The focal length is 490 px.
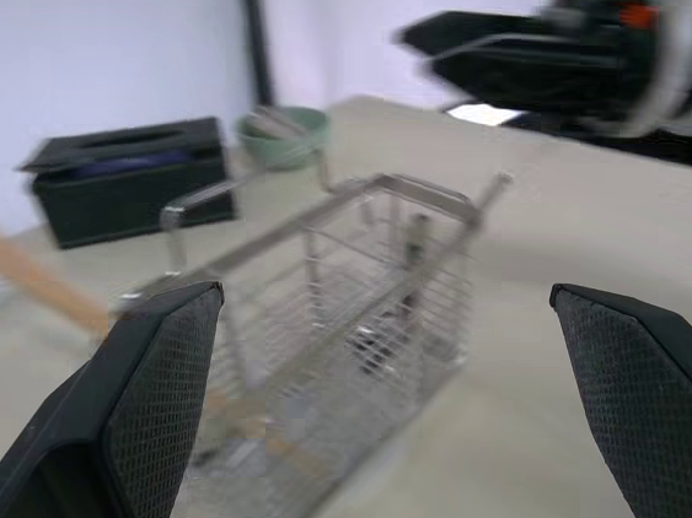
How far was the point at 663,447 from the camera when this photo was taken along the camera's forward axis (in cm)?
6.7

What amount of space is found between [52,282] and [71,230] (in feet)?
1.176

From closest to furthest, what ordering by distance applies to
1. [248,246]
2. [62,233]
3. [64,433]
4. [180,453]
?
1. [64,433]
2. [180,453]
3. [248,246]
4. [62,233]

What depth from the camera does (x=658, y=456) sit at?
2.68 inches

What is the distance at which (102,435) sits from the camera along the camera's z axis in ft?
0.184

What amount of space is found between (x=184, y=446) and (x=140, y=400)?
0.019 metres

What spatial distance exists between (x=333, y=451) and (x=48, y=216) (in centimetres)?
40.7

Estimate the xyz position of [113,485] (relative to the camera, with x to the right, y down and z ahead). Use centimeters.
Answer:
(-2.9, 2.8, 5.9)

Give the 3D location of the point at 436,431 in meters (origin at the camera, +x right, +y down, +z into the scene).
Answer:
(0.058, 0.111, 0.310)

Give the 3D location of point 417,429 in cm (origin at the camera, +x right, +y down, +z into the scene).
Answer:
(4.6, 11.1, 31.3)

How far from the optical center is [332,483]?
28.6 cm

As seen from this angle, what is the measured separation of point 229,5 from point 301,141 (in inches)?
15.92

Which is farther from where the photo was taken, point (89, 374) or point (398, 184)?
point (398, 184)

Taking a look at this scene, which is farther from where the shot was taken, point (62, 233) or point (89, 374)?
point (62, 233)

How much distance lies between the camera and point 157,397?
2.73 inches

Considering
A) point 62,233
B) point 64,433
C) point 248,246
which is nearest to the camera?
point 64,433

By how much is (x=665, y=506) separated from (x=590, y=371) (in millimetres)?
25

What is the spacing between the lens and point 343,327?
205 millimetres

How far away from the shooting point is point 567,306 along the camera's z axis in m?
0.096

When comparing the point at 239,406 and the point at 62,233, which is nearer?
the point at 239,406

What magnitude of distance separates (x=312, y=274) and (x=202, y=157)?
0.920ft

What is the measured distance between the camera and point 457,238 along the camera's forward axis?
0.246 m

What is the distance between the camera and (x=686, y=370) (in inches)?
2.52
